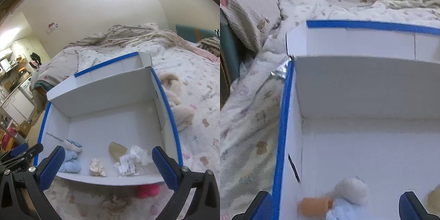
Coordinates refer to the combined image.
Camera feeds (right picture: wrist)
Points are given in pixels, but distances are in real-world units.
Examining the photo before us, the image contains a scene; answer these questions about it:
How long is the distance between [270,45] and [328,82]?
351 mm

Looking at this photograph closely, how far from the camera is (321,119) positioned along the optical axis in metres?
0.329

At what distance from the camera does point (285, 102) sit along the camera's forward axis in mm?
202

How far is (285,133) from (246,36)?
0.427 meters

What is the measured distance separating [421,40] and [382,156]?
12.48 inches

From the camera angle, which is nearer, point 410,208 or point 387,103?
point 410,208

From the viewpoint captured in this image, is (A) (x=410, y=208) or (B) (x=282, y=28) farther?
(B) (x=282, y=28)

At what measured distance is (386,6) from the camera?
987mm

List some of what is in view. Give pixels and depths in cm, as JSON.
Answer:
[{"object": "open box", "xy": [406, 145], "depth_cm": 30.1}]

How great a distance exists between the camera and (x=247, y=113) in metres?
0.387

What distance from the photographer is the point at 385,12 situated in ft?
2.923

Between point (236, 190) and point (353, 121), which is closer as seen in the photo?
point (236, 190)

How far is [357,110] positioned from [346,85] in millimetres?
56

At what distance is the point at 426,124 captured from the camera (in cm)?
32.4

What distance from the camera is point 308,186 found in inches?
10.41

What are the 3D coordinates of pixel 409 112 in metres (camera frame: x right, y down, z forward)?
(0.127, 0.001, 0.315)

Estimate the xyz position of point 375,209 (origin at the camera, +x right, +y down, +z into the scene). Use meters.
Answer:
(0.059, 0.127, 0.242)

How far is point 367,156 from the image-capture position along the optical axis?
0.290 m
